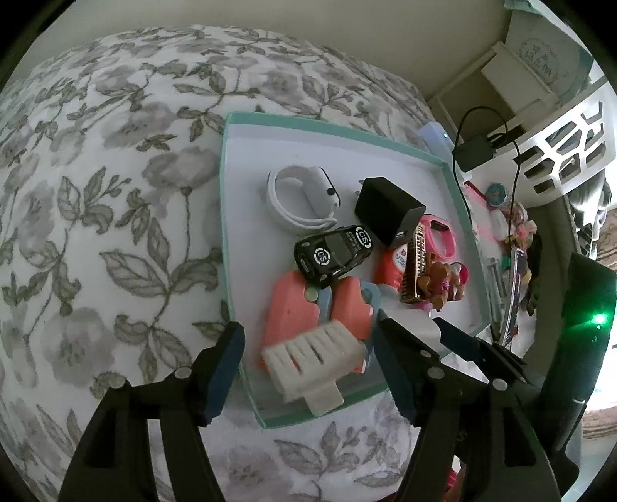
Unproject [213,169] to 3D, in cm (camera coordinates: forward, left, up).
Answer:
(17.1, 7.7, 7.8)

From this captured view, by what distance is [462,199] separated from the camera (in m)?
0.262

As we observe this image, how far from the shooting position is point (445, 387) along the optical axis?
6.1 centimetres

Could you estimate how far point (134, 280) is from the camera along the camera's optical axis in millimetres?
131

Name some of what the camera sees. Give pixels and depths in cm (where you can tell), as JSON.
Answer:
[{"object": "black toy car", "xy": [334, 255], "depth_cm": 15.1}, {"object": "shallow teal-rimmed white tray", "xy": [228, 216]}, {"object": "white lattice basket", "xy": [571, 143]}, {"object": "coral-and-blue toy", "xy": [309, 309], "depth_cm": 15.2}, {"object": "white brush", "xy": [312, 363], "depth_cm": 12.6}]

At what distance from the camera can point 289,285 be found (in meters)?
0.151

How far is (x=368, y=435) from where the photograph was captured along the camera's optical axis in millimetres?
167

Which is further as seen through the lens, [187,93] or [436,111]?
[436,111]

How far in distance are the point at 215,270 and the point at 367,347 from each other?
122 mm

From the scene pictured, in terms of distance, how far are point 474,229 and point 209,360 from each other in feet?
1.335

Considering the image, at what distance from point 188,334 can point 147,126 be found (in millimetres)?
188

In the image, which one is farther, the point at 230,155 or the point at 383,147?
the point at 383,147

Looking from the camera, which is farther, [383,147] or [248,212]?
[383,147]

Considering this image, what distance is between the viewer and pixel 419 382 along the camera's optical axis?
0.067 metres

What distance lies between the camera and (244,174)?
0.583ft

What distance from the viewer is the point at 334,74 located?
10.75 inches

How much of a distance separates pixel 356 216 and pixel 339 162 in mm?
59

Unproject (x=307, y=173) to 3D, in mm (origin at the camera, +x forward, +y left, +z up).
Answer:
(173, 0, 71)
